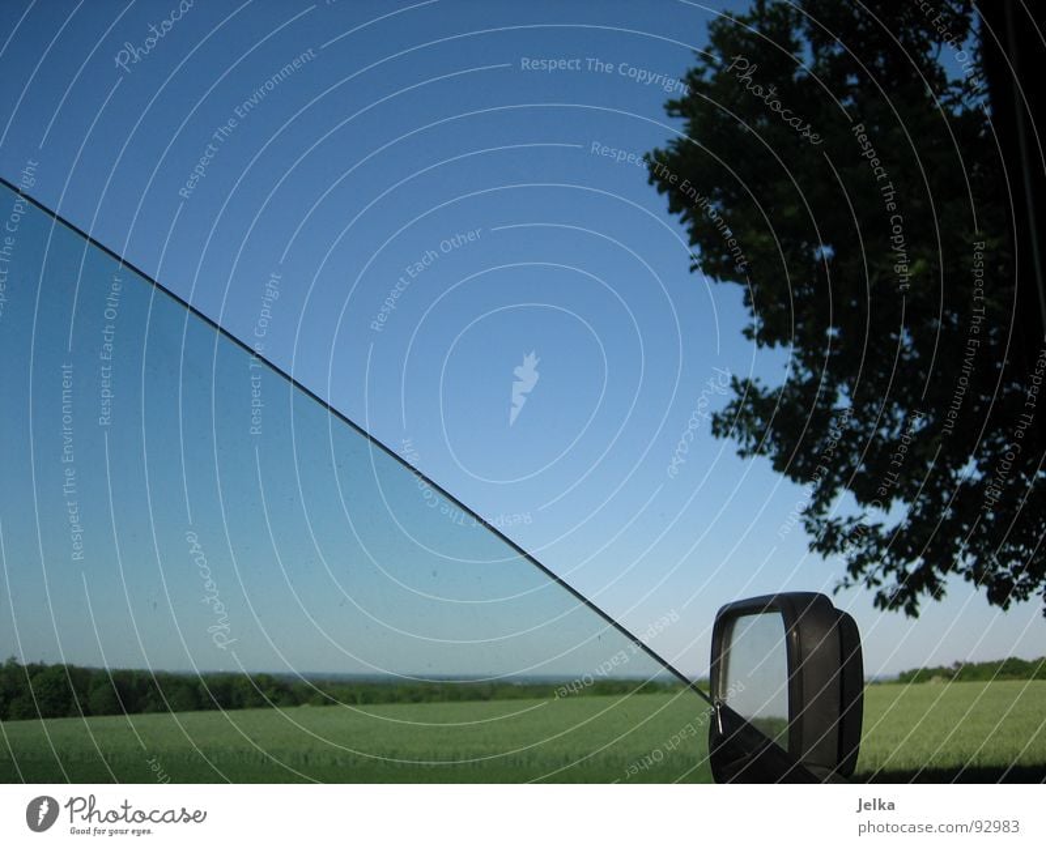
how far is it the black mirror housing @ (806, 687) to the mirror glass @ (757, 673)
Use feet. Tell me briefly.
Straight line: 0.8 feet.
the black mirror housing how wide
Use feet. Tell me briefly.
About 0.6 feet, judging by the image.
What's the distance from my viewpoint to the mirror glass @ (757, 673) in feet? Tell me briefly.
It's 7.0 feet away.
